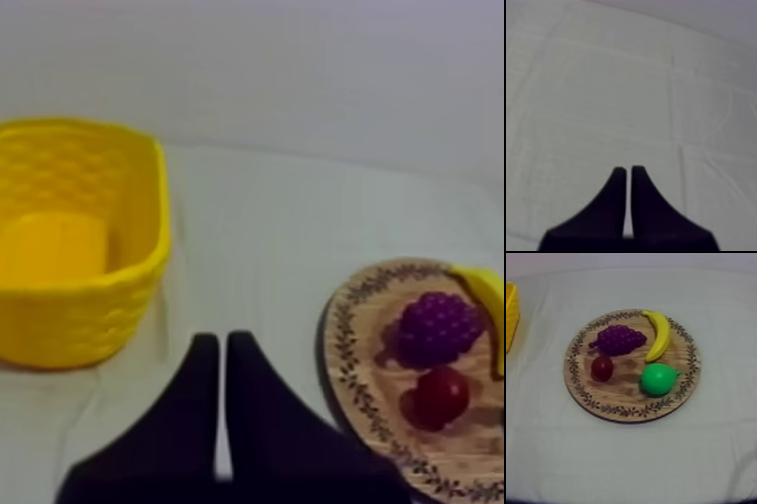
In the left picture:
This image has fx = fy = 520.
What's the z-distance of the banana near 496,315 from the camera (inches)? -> 21.9 inches
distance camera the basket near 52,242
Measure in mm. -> 509 millimeters
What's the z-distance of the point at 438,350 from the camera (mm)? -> 470 millimeters
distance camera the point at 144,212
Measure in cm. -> 47.6 centimeters
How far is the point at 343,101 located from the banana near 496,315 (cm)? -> 37.4 centimeters
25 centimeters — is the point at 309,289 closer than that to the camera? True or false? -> False
